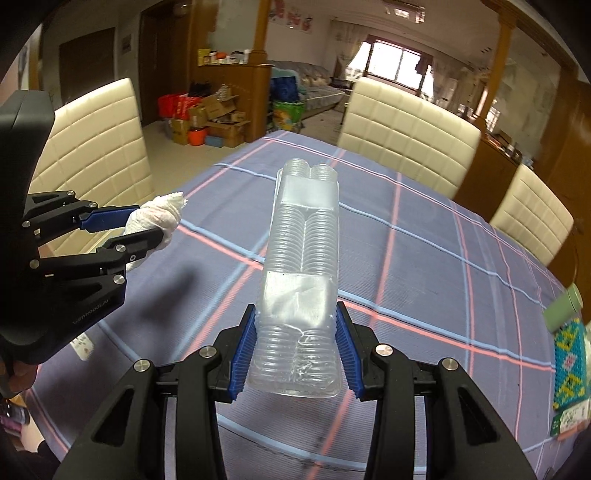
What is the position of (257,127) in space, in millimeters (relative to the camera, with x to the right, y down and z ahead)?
(-396, -1297, 2119)

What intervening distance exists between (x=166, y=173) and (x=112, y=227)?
77.75 inches

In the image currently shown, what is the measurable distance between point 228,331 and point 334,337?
2.04 inches

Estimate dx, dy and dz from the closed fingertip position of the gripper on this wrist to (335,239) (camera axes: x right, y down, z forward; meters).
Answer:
(0.024, -0.044, 0.011)

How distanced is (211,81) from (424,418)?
2770 millimetres

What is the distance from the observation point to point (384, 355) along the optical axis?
2.86 inches

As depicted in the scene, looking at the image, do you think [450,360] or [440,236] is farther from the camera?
[440,236]

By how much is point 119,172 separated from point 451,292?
791mm

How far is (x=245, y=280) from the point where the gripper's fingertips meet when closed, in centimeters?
12.8

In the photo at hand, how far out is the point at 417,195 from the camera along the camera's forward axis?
0.44 metres

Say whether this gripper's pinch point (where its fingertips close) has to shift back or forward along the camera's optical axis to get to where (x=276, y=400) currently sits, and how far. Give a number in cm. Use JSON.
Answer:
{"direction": "forward", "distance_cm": 3.8}

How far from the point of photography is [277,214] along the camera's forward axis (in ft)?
0.48

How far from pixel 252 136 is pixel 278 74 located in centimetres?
89.0

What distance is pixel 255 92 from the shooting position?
179.6 centimetres

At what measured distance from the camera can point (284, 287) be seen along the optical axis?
0.388 ft

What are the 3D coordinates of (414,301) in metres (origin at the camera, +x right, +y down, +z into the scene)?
(0.152, 0.064, 0.256)

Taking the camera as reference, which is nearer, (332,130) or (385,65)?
(332,130)

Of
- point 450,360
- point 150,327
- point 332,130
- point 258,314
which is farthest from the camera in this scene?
point 332,130

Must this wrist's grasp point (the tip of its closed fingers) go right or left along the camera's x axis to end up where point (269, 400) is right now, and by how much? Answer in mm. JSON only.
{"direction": "left", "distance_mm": 23}

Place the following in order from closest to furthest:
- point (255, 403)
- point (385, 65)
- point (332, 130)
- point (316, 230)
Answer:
1. point (316, 230)
2. point (255, 403)
3. point (332, 130)
4. point (385, 65)

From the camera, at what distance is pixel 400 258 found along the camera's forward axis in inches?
11.89

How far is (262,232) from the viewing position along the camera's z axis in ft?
0.97

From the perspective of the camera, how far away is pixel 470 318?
0.25m

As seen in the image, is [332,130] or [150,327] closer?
[150,327]

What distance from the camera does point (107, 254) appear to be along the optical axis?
4.04 inches

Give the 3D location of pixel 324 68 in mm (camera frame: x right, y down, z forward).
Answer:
(742, -4599, 4299)

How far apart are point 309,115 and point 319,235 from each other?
356.8cm
